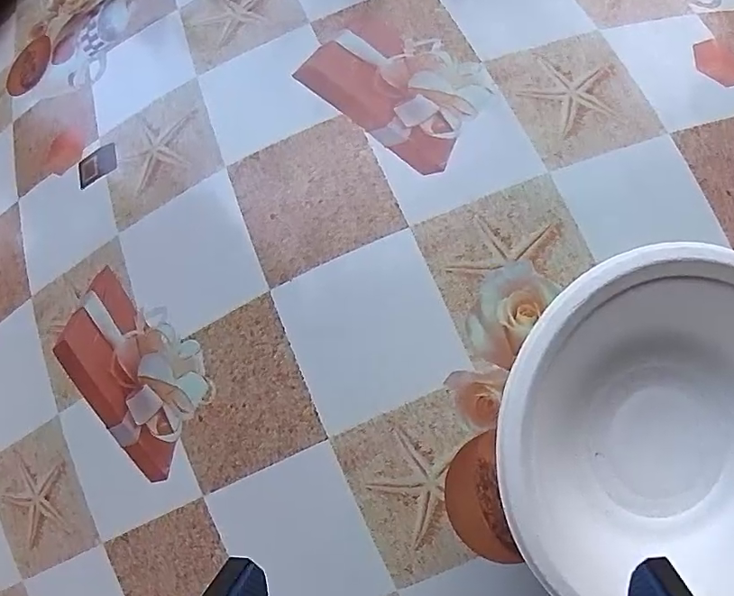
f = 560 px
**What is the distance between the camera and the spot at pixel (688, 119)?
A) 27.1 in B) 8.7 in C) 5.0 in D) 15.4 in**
B) 8.7 in

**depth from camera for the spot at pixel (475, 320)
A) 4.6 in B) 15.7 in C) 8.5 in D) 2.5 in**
C) 8.5 in

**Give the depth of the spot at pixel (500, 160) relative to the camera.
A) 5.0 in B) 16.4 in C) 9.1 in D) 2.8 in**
C) 9.1 in

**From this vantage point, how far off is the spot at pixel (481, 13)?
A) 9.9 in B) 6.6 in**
A) 9.9 in

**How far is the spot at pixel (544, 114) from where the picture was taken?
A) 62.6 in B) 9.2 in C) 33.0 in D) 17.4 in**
B) 9.2 in

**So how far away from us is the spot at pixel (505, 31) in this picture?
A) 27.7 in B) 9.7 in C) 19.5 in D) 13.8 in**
B) 9.7 in

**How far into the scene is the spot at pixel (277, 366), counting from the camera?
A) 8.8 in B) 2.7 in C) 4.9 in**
A) 8.8 in

